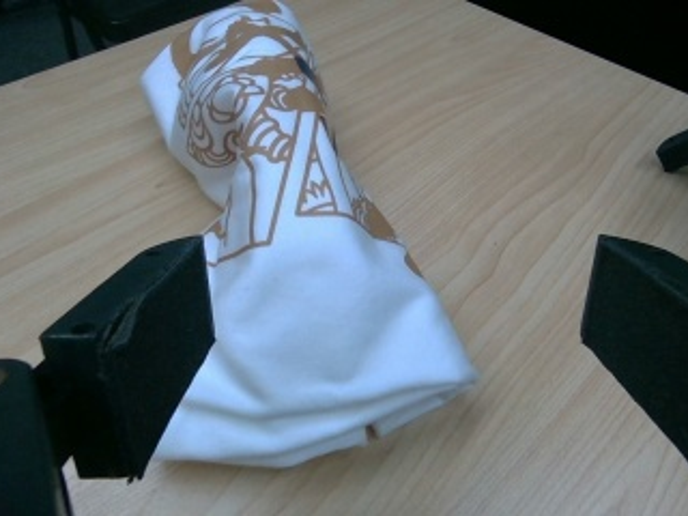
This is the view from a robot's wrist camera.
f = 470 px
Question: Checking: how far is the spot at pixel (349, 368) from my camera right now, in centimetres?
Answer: Approximately 18.0 cm.

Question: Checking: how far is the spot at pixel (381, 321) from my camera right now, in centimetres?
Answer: Approximately 18.7 cm.

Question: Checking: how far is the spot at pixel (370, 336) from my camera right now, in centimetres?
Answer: Approximately 18.4 cm.

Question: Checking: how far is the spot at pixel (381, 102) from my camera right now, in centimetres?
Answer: Approximately 36.3 cm.

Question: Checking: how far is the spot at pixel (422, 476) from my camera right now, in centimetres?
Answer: Approximately 19.3 cm.

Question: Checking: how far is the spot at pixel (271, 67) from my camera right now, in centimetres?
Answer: Approximately 22.7 cm.

